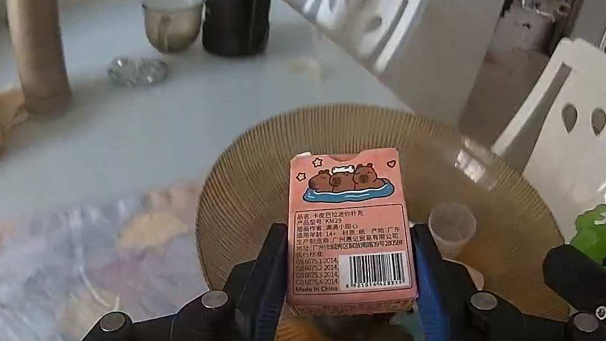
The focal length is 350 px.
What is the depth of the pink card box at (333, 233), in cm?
11.4
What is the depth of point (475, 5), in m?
1.385
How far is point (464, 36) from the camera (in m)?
1.483
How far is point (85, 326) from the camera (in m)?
0.167
